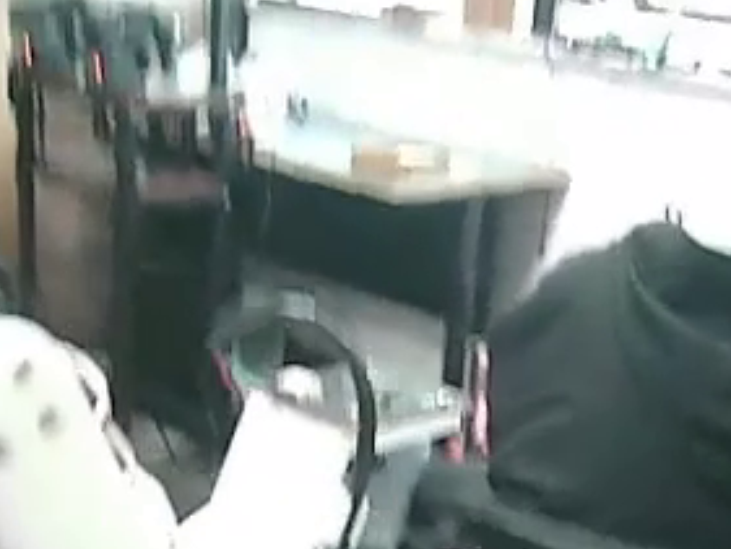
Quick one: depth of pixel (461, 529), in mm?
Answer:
~691 millimeters
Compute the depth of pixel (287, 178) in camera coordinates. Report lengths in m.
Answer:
~2.716 meters
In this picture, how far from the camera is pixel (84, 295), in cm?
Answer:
~256.8 centimeters
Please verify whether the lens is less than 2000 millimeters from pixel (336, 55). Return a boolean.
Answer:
false
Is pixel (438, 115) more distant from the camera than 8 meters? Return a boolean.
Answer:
false
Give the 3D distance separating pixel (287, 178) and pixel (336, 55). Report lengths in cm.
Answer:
~77.5 centimeters
